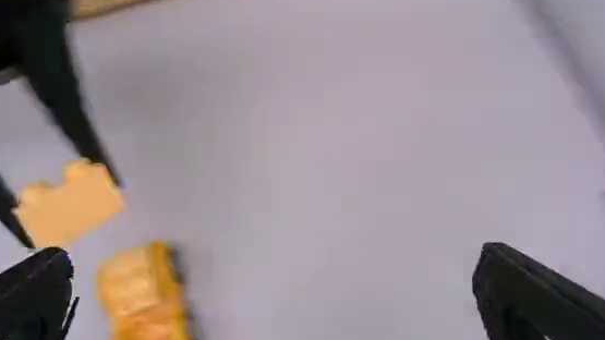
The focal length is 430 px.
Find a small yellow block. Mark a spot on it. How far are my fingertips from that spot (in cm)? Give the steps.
Where the fingertips would meet: pixel (275, 269), depth ≈ 9.5 cm
Small yellow block: pixel (57, 214), depth ≈ 15.3 cm
Ahead = object depth - fingertip depth = 15.3 - 9.5 = 5.8 cm
Right of the fingertips ≈ -7.8 cm
Down from the fingertips ≈ 0.2 cm
Total distance = √(ahead² + right² + down²) = √(5.8² + (-7.8)² + 0.2²) = 9.7 cm
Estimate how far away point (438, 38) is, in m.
0.42
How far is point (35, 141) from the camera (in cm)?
39.8
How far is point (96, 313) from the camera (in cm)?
33.4
